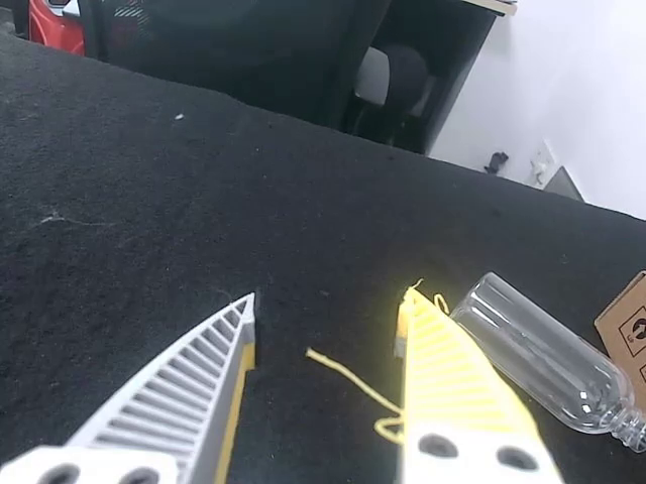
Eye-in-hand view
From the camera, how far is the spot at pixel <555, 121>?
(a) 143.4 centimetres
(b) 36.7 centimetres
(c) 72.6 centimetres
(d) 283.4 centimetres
a

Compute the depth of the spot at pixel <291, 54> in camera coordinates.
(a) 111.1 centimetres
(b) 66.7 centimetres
b

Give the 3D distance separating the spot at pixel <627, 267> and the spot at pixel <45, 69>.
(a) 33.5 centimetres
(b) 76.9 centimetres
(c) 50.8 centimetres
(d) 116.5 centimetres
c

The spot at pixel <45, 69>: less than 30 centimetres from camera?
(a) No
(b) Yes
a

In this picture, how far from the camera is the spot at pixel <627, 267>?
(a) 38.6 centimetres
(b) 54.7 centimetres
a

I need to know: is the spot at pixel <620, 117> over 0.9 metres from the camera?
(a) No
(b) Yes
b

